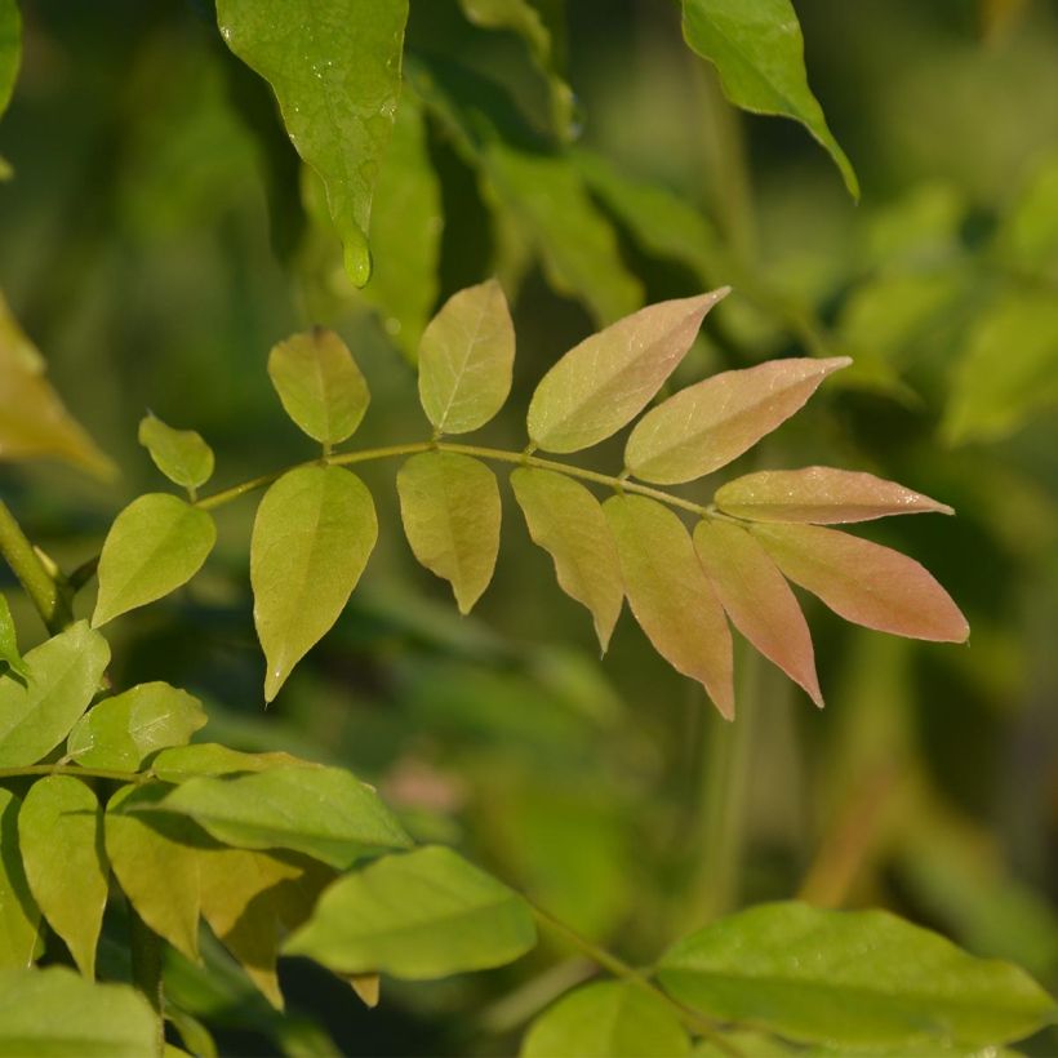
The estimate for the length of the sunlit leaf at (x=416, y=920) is 4.1 centimetres.
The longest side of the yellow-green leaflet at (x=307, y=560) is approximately 4.3 centimetres.
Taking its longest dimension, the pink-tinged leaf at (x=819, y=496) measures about 4.3 centimetres.
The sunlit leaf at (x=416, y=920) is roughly 2.1 centimetres across.
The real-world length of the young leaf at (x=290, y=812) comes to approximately 4.0 centimetres.
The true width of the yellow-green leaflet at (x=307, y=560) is 2.0 centimetres.
